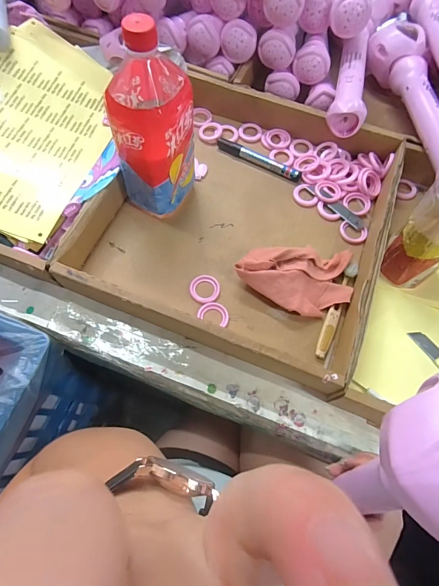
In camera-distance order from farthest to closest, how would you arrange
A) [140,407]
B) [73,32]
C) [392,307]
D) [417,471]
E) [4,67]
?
1. [140,407]
2. [73,32]
3. [4,67]
4. [392,307]
5. [417,471]

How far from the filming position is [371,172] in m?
0.511

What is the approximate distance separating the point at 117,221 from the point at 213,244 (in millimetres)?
135

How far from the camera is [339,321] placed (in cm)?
43.6

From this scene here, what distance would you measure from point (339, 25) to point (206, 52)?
0.629ft

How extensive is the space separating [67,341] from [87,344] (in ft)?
0.078

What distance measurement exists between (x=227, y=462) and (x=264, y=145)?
0.474m

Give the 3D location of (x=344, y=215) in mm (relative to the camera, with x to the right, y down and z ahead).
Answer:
(175, -108, 498)

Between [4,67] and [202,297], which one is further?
[4,67]

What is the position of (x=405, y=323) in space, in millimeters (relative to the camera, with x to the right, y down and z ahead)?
(230, 37, 440)

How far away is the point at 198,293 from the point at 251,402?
0.474 feet

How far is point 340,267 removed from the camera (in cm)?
45.5

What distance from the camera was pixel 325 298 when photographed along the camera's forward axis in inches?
17.41

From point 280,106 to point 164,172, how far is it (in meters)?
0.243

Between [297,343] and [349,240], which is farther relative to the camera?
[349,240]

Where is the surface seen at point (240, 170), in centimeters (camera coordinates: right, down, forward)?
(3.1, -18.1, 52.6)

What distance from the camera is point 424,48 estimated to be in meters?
0.538

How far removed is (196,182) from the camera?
1.700 feet

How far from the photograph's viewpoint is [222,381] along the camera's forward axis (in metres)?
0.409

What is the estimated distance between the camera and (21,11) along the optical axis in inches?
21.33

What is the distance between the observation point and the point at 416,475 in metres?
0.162

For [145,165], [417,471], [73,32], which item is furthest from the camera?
[73,32]
